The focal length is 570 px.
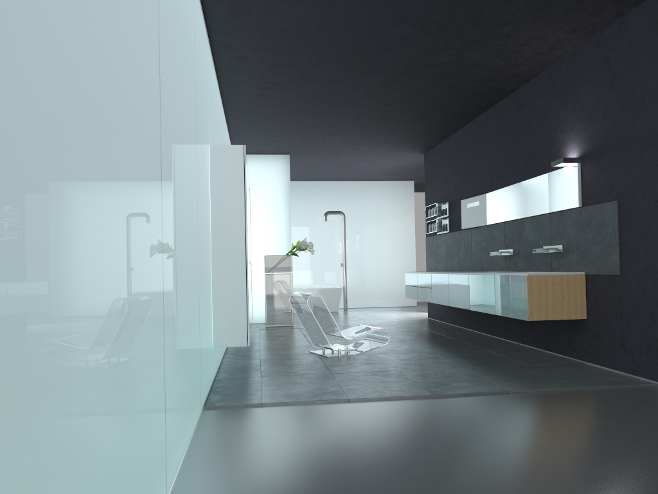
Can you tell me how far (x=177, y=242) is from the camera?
3.59 m

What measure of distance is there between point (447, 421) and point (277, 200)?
8.98m

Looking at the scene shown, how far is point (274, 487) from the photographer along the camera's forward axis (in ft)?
10.4

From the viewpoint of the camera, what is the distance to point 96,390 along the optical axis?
1.76m

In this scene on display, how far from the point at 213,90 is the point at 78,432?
20.1 feet

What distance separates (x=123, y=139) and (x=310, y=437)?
2673 millimetres

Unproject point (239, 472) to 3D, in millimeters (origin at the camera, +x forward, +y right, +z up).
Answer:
(3421, -538, -1278)

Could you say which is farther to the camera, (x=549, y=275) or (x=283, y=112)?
(x=283, y=112)

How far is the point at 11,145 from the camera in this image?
1.18 meters

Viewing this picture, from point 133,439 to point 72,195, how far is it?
1.13 m

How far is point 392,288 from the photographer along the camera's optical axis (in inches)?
669

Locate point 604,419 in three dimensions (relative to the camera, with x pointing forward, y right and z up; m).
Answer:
(4.42, 2.13, -1.24)

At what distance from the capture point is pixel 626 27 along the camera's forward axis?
235 inches

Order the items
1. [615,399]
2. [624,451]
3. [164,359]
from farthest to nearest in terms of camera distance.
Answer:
1. [615,399]
2. [624,451]
3. [164,359]

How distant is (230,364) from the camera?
7252 mm

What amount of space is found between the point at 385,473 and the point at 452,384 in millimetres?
2516

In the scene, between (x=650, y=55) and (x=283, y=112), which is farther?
(x=283, y=112)

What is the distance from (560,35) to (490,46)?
772 millimetres

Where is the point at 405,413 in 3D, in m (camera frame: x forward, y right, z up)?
(4.72, 0.64, -1.27)

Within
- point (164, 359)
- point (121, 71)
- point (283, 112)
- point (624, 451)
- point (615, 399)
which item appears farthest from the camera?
point (283, 112)

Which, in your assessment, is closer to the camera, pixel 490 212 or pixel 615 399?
pixel 615 399

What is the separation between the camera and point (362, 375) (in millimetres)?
6321

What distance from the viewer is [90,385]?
1695mm
